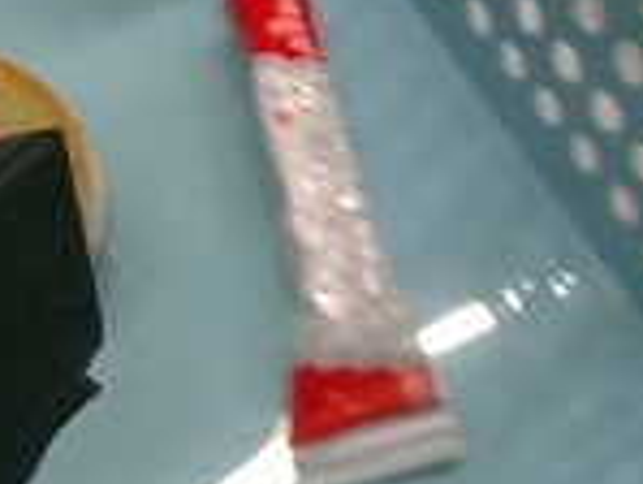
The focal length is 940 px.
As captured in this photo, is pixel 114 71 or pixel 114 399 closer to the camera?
pixel 114 399

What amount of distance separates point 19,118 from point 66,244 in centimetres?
12.9

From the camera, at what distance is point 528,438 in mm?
194

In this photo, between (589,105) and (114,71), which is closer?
(589,105)

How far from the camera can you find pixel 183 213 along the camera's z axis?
220mm

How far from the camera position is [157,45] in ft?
0.799

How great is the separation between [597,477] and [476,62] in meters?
0.105

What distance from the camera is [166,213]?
0.220 meters

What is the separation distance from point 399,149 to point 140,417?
0.283ft

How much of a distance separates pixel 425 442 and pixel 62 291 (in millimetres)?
117

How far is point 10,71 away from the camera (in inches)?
8.27

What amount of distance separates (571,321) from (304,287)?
0.203 ft

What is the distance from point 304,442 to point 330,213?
4.7 centimetres

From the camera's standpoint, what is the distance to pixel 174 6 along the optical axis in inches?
9.81

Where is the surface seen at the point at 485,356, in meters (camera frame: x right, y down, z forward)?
(0.036, 0.025, 0.204)

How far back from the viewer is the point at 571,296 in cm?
21.0

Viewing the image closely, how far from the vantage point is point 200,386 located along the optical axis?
20.1 centimetres

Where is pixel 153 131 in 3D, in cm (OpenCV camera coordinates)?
(-3.8, -2.6, 23.1)

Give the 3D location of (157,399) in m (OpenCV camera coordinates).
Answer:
(-0.032, 0.032, 0.200)

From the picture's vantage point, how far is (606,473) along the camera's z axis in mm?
190
